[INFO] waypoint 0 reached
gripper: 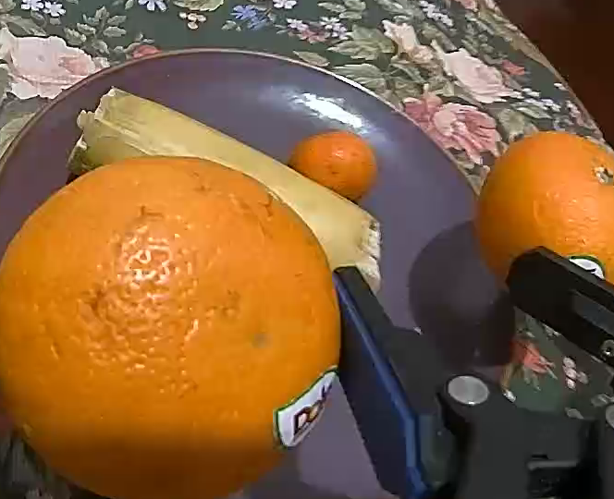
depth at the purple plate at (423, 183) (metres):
0.239
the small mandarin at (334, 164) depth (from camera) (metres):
0.205
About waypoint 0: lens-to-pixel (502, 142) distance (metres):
0.301
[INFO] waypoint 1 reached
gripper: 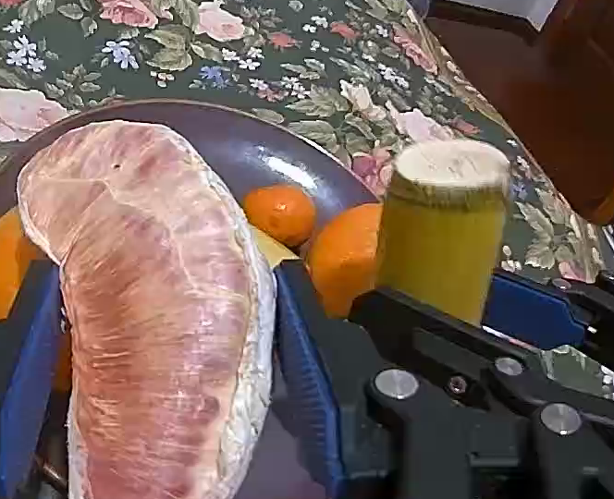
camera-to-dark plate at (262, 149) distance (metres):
0.271
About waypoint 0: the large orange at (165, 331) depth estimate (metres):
0.083
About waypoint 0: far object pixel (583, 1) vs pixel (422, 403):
pixel (583, 1)
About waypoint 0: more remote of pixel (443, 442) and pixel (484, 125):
pixel (484, 125)
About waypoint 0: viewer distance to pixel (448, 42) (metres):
0.357
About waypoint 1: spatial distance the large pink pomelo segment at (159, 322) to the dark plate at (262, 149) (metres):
0.179
